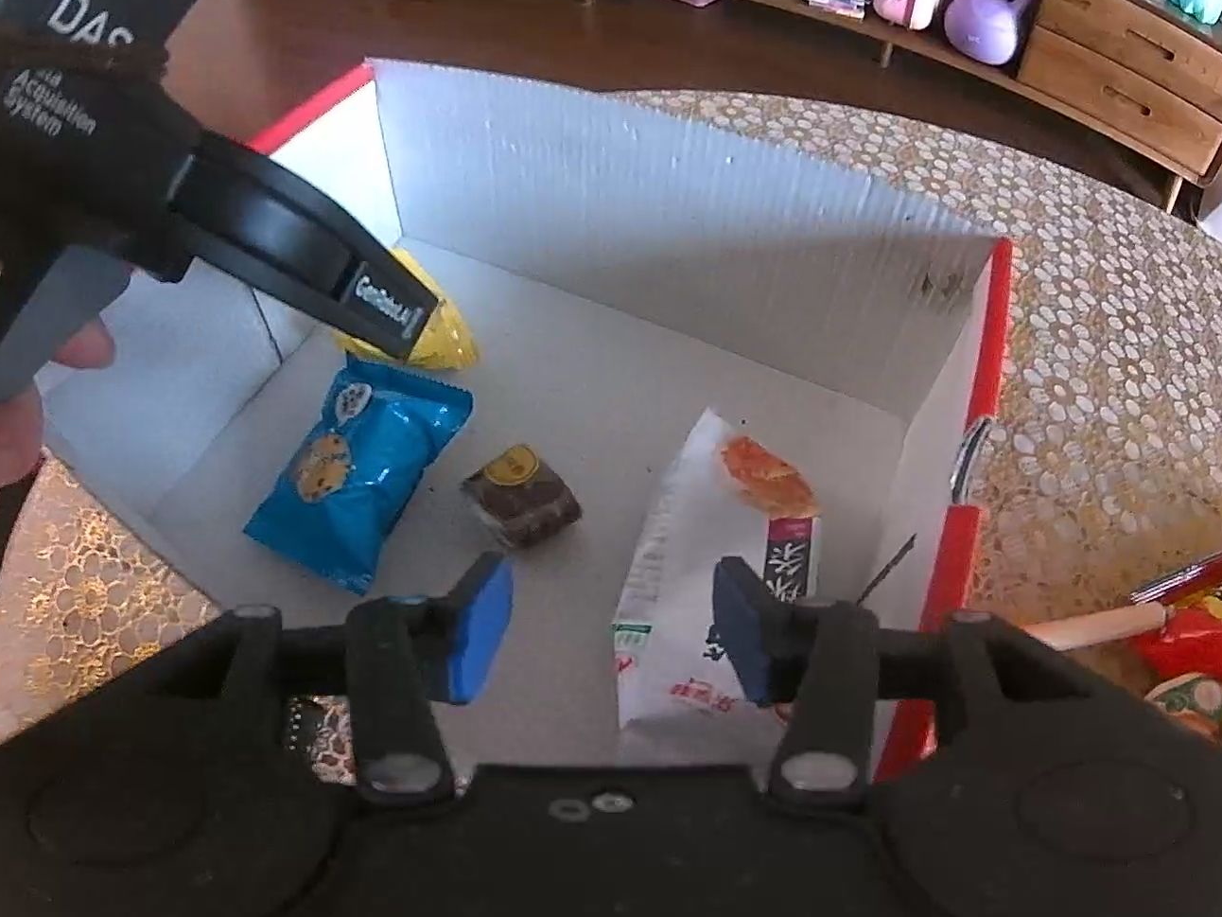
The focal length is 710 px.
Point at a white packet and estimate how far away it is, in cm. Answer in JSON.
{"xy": [679, 551], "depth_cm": 22.1}
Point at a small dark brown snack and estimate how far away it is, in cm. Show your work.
Position in the image: (520, 501)
Edges: (491, 459), (550, 537)
Size in the image = √((550 - 491)² + (537 - 459)²) = 98 px
Actual size ≈ 3.4 cm
Depth = focal length · actual size / size in the image = 710 · 3.4 / 98 = 24.6 cm
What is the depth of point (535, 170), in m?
0.284
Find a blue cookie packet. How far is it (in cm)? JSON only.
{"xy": [359, 467], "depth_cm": 22.9}
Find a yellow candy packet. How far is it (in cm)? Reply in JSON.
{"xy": [445, 340], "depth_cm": 28.4}
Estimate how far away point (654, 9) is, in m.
1.643
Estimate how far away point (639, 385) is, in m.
0.298
